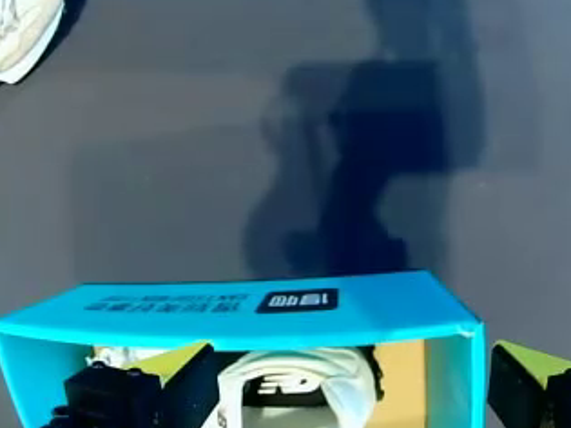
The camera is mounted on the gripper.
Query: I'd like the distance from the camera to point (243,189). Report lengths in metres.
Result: 0.346 metres or so.
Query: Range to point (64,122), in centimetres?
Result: It's about 37.4 centimetres away.
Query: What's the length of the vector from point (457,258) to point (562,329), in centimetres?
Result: approx 15.2 centimetres
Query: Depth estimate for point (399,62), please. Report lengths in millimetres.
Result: Roughly 319 millimetres from the viewpoint.
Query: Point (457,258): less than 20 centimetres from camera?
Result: No
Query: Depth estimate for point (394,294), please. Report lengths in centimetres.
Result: 26.4 centimetres from the camera.
